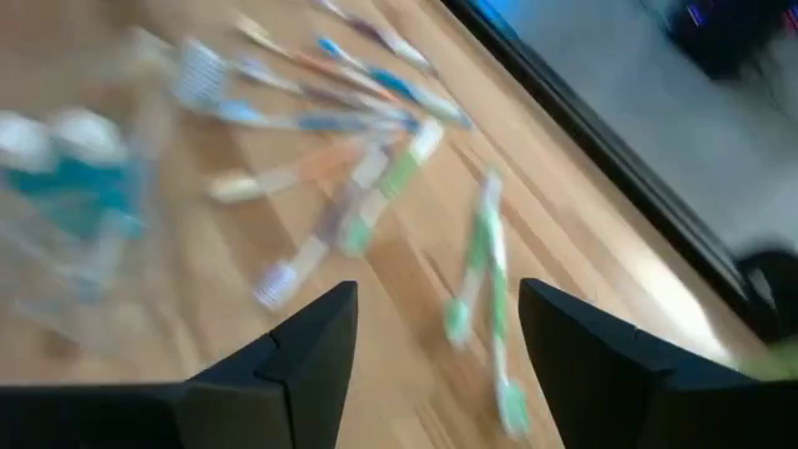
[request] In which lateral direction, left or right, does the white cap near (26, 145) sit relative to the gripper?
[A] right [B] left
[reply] [B]
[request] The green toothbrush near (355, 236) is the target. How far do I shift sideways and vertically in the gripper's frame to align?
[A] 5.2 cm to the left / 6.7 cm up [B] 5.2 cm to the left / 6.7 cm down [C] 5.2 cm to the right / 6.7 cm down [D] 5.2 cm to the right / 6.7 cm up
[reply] [B]
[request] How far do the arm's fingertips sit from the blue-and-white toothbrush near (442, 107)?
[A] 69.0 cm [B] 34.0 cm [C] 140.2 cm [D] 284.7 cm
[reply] [B]
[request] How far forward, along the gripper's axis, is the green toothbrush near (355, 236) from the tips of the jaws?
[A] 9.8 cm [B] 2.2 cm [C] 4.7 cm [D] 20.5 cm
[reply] [D]
